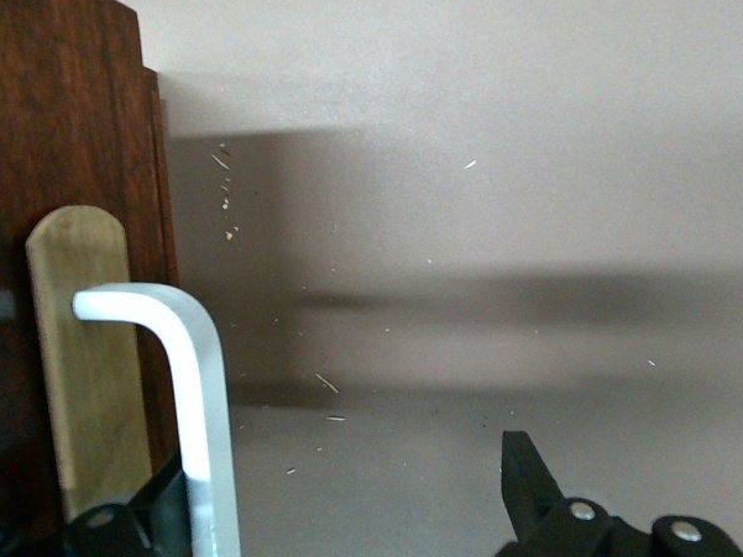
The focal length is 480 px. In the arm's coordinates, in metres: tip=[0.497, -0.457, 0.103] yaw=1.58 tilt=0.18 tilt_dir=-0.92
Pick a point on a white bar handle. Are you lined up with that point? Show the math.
White bar handle: pixel (198, 385)
Spot straight below the gripper: (403, 336)
Offset right in the image: about -0.033 m
Offset up in the image: about 0.040 m (as if seen from straight overhead; perspective puts the point's pixel below the landing spot)
Image right, in the arm's axes = (cos(yaw), sin(yaw)) = (cos(1.58), sin(1.58)) = (-0.009, 1.000)
Image up, in the arm's axes = (-sin(yaw), cos(yaw)) = (-1.000, -0.009)
Move = offset right * image right + offset up * image up = -0.033 * (-0.009, 1.000) + 0.040 * (-1.000, -0.009) = (-0.040, -0.033) m
Goal = tip + move = (0.497, -0.457) + (-0.040, -0.033) = (0.457, -0.490) m
Distance to move = sqrt((-0.040)^2 + (-0.033)^2) = 0.052 m
Lined up (within 0.02 m)? 0.052 >= 0.02, so no
